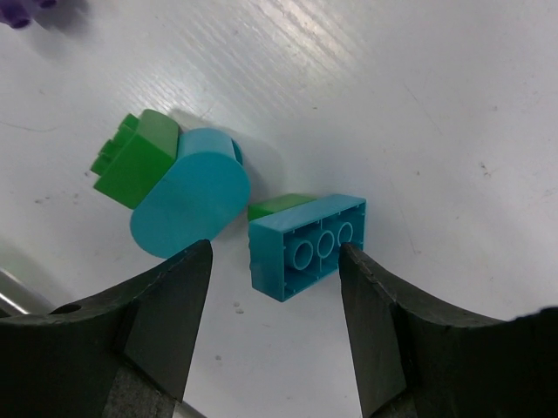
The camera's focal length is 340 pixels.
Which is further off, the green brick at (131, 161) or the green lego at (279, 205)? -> the green lego
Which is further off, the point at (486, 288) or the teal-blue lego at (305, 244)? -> the point at (486, 288)
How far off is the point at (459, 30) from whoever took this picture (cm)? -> about 16.0 cm
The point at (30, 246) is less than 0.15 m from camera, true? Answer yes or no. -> no
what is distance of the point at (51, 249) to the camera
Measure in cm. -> about 20.6 cm
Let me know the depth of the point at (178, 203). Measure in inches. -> about 6.0 in
